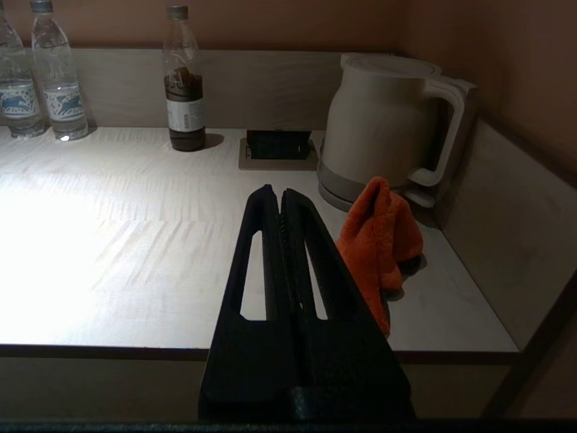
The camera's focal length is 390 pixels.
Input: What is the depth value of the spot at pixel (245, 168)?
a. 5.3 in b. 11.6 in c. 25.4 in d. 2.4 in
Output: c.
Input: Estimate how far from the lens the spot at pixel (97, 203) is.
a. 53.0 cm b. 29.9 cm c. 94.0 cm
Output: a.
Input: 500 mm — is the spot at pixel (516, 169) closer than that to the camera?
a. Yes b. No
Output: a.
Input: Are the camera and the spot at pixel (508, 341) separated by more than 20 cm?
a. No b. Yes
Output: b.
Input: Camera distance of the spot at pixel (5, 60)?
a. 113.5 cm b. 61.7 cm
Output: b.
